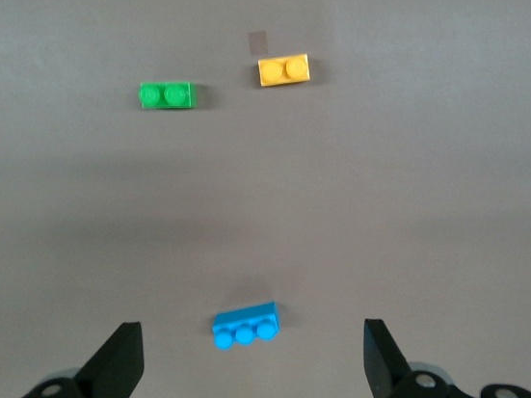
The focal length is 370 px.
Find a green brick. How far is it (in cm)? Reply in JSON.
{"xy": [154, 94], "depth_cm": 45.9}
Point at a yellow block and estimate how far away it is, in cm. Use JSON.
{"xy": [280, 70], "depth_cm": 46.7}
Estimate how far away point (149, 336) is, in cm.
58.9
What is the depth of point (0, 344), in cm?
58.8
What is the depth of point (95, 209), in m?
0.542
